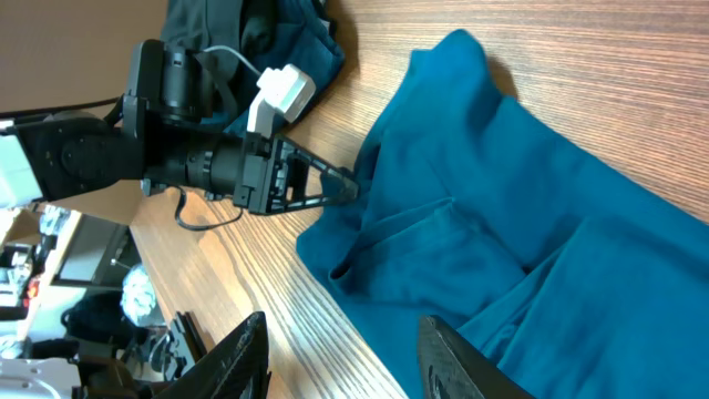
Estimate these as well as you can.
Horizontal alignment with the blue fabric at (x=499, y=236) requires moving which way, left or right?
right
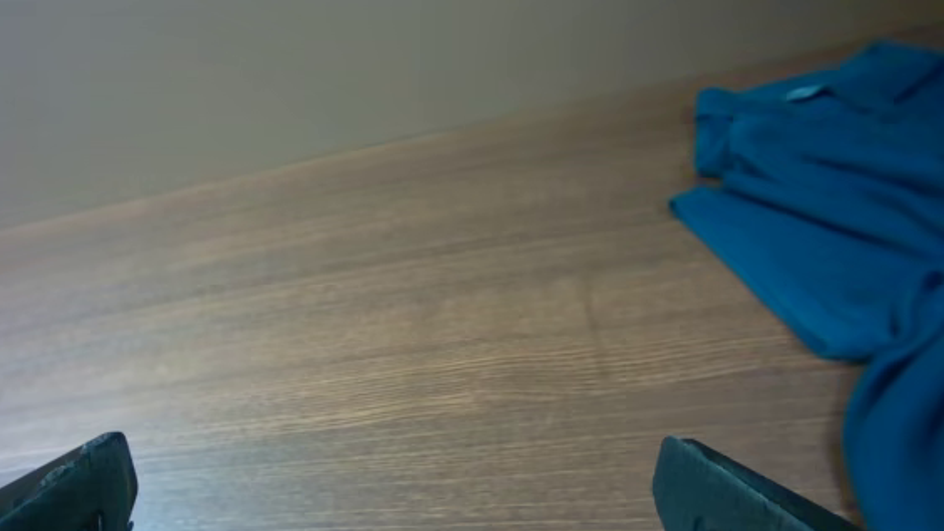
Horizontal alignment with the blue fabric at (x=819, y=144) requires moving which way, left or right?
right
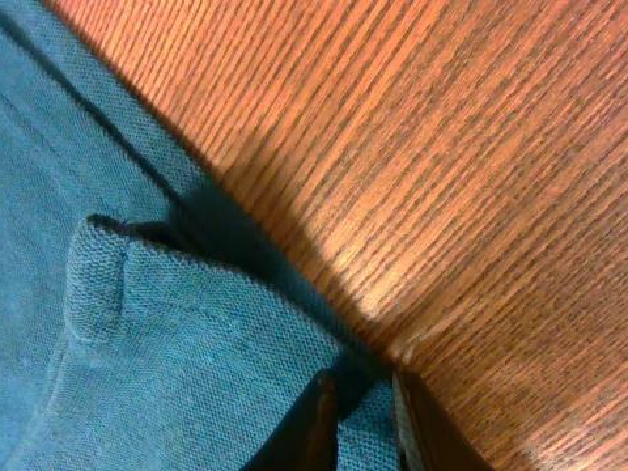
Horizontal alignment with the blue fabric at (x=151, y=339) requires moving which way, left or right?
left
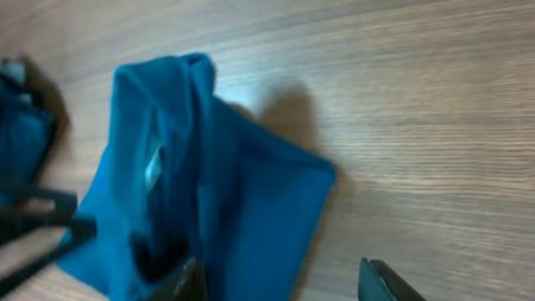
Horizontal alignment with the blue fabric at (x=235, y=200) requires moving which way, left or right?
left
